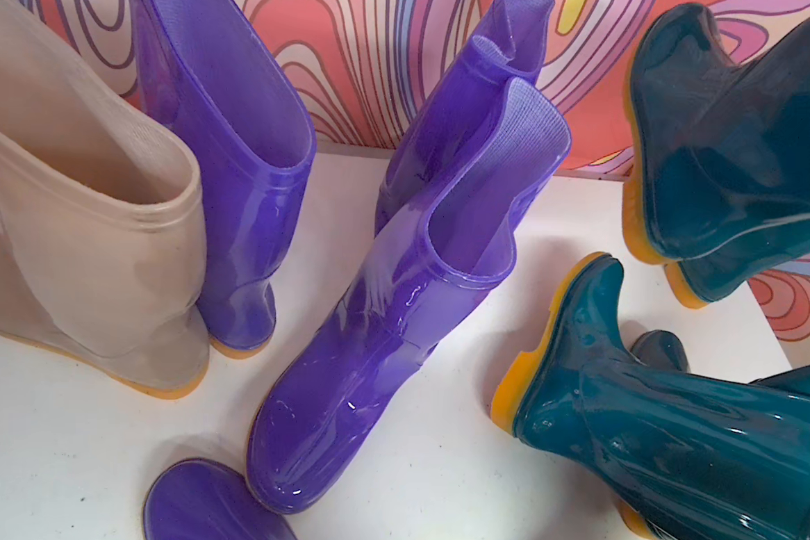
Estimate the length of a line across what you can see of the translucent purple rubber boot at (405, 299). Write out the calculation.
Actual size ≈ 33.6 cm
Edge pixels: (250, 485), (560, 115)
Size in the image = √((560 − 250)² + (485 − 115)²) = 483 px
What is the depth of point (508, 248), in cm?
24.9
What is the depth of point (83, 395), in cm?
37.8
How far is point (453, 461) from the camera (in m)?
0.464
